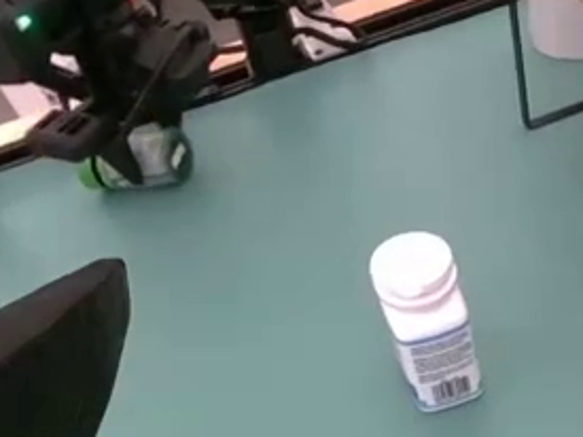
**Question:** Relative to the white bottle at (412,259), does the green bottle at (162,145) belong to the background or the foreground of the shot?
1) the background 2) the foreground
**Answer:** 1)

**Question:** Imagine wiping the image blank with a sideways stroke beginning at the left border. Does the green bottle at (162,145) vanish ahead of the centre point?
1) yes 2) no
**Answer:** 1)

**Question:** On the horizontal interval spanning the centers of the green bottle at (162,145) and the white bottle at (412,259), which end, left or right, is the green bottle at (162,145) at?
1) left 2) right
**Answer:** 1)

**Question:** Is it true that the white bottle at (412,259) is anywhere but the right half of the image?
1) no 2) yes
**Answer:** 1)

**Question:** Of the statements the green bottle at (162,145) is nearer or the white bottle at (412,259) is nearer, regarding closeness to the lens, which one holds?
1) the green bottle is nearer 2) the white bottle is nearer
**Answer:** 2)

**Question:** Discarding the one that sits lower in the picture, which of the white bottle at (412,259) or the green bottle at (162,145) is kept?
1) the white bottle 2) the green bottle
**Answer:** 2)

